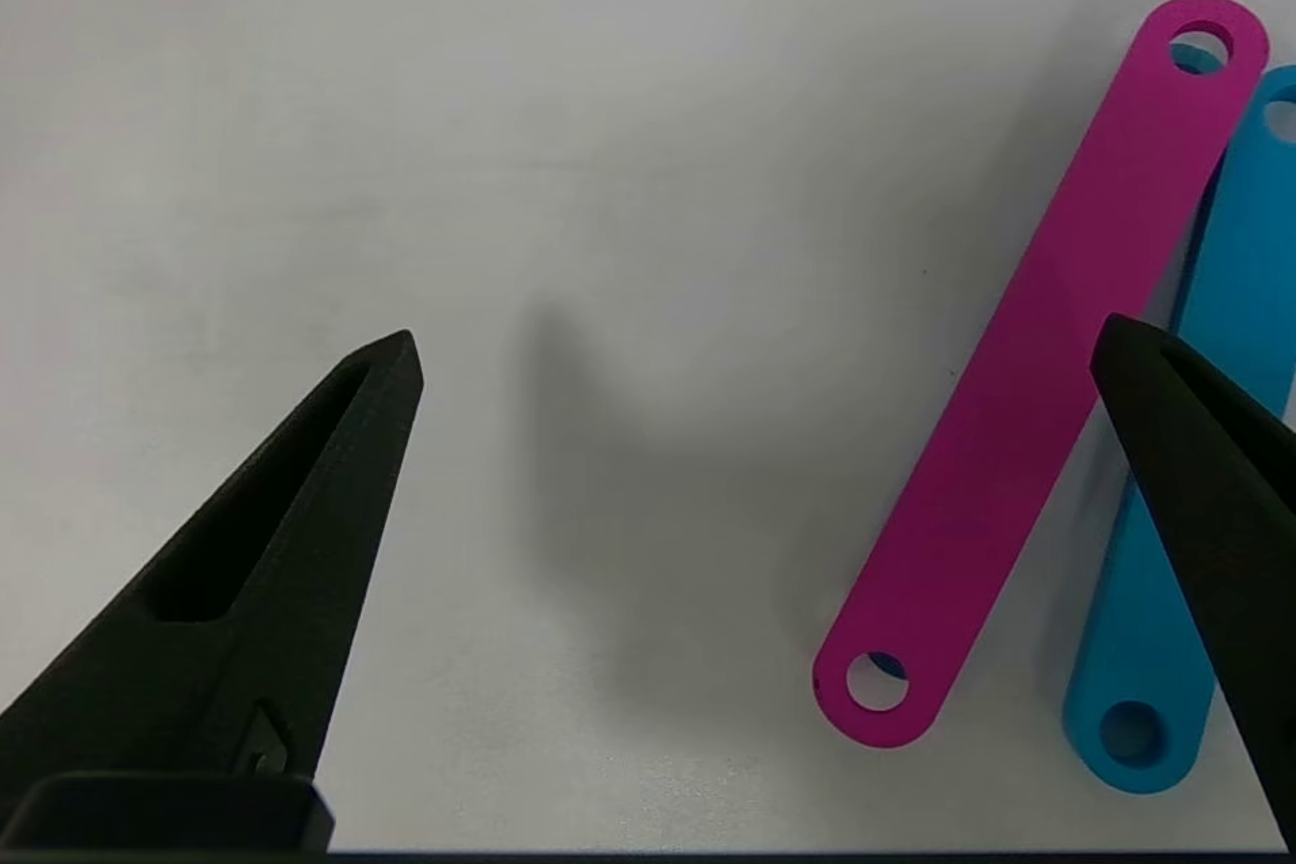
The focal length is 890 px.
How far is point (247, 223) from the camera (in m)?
0.183
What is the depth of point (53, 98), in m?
0.198
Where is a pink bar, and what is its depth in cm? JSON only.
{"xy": [1120, 214], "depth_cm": 13.8}
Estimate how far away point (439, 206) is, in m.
0.175
